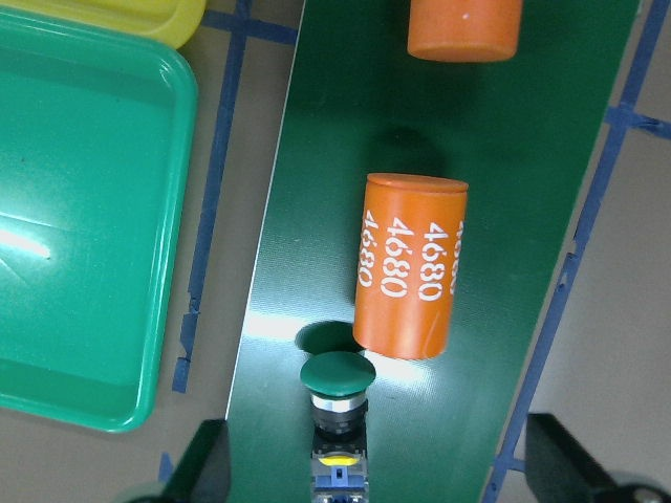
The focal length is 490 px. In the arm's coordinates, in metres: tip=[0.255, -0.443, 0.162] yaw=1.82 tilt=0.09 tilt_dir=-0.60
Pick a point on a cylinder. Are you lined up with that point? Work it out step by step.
Cylinder: at (409, 267)
Where the gripper would land: (372, 354)
Offset right in the picture ≈ 0.016 m
Offset up in the picture ≈ 0.042 m
Picture right, in the arm's axes = (cos(yaw), sin(yaw)) = (cos(1.82), sin(1.82)) = (-0.247, 0.969)
Picture up, in the arm's axes = (-sin(yaw), cos(yaw)) = (-0.969, -0.247)
Move = offset right × picture right + offset up × picture up = 0.016 × (-0.247, 0.969) + 0.042 × (-0.969, -0.247) = (-0.045, 0.005) m
Goal = tip + move = (0.255, -0.443) + (-0.045, 0.005) = (0.210, -0.438) m
Length of the move = √((-0.045)² + 0.005²) = 0.045 m
Lined up (within 0.02 m)? 0.045 ≥ 0.02, so no
